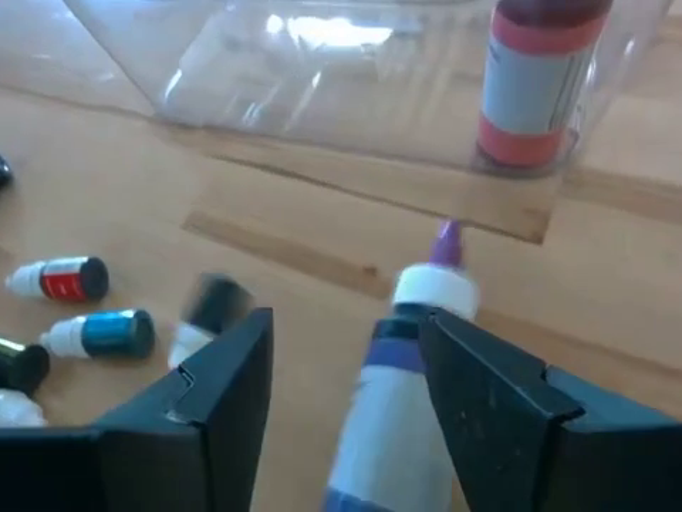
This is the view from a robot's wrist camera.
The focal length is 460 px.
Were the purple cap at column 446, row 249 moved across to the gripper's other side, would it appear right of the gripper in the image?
No
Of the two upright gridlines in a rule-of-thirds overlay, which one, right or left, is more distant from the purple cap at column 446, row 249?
Left
